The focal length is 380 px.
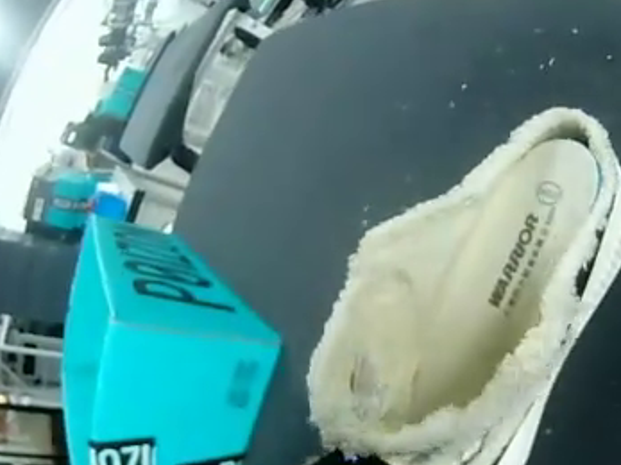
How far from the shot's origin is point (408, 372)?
0.554ft

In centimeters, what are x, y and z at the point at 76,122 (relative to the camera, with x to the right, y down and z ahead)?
(-304.4, -161.4, 414.7)

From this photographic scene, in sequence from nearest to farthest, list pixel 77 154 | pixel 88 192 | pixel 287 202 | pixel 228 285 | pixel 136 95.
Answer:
pixel 287 202 < pixel 228 285 < pixel 88 192 < pixel 136 95 < pixel 77 154

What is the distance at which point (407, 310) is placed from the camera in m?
0.168

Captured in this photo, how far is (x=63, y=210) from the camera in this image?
1521 millimetres

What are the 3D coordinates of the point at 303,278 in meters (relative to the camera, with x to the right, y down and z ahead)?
(-0.006, 0.040, 0.335)

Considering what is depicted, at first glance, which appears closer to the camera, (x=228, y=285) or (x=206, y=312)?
(x=206, y=312)

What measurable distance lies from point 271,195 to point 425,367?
289mm

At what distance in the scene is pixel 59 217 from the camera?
1519 millimetres

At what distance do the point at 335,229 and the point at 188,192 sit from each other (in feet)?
1.330

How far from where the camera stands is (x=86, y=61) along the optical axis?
379.3cm

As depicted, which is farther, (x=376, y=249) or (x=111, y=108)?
(x=111, y=108)

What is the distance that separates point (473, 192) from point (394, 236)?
4.8 centimetres

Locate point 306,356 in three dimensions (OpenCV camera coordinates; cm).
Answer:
(-0.4, 10.2, 30.1)

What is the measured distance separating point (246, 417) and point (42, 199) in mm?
1695

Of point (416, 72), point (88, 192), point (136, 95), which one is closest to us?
point (416, 72)

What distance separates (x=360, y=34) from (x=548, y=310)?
1.272 ft

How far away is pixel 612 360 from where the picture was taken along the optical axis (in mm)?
136

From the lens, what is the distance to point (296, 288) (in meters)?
0.337

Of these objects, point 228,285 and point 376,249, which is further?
point 228,285

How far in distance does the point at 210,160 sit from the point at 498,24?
47.6 cm

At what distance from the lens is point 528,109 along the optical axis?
0.712 ft

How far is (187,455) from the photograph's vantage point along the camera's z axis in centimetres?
28.6
